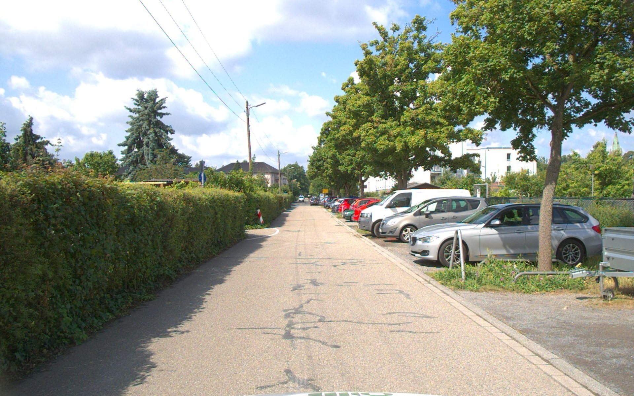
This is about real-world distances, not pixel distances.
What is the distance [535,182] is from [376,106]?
60.2 feet

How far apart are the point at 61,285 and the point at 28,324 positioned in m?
0.77

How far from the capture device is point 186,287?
9215mm

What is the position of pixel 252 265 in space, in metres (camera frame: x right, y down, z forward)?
(-1.62, 1.56, 12.33)

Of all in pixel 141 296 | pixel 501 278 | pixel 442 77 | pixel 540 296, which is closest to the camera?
pixel 141 296

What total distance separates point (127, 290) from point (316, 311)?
2.84 metres

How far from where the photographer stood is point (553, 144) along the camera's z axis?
10163mm

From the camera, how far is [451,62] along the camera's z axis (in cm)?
1024

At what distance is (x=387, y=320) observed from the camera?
6.82m

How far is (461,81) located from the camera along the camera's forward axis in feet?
32.7

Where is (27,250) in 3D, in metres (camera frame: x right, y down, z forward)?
(-2.66, 0.48, 4.80)

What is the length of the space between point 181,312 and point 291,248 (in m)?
9.56

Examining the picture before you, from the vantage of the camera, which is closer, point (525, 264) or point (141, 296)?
point (141, 296)

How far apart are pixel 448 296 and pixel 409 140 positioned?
46.7 feet

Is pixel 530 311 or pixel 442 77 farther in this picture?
pixel 442 77

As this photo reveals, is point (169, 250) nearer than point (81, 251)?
No

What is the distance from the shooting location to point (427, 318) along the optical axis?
7.06 meters

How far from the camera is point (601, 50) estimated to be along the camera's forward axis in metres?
8.36

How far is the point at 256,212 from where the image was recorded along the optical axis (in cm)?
2843

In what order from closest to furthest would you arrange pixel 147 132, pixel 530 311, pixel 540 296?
pixel 530 311
pixel 540 296
pixel 147 132

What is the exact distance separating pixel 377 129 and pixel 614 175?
47.4 ft

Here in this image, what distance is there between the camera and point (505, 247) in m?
12.3

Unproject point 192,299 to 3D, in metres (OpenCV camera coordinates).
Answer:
(-1.99, 1.52, 8.15)
